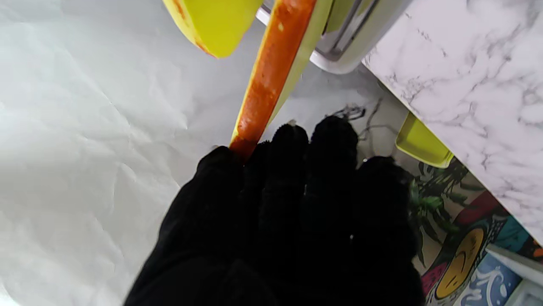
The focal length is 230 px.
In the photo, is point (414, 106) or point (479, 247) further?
point (479, 247)

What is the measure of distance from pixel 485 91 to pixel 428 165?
54.1 centimetres

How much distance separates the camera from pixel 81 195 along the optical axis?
633 millimetres

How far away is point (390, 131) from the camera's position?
0.76 meters

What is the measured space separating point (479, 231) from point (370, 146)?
49.1cm

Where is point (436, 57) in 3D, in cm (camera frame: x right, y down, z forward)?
(22.9, -14.1, 30.9)

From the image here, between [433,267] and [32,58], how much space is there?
1.30 meters

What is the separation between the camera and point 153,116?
0.69 meters

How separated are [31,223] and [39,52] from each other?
43.3 centimetres

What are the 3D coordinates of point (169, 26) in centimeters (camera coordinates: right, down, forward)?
(-26.0, -36.2, 61.7)

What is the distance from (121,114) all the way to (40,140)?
219 millimetres

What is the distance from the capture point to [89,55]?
1.944ft

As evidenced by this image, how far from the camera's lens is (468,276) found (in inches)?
30.52

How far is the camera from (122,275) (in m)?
0.60

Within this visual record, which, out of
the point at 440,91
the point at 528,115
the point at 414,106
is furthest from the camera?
the point at 414,106

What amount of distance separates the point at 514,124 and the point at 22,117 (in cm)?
103.0

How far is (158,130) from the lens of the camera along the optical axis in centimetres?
70.0

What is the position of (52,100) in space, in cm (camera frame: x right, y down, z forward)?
(-57.1, -16.4, 60.9)

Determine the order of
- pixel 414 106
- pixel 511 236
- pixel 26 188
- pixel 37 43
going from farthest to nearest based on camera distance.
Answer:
pixel 511 236
pixel 26 188
pixel 37 43
pixel 414 106

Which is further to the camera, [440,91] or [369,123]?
[369,123]

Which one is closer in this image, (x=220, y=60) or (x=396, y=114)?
(x=220, y=60)

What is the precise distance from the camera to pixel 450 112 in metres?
0.38

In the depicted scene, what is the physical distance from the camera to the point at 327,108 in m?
0.75
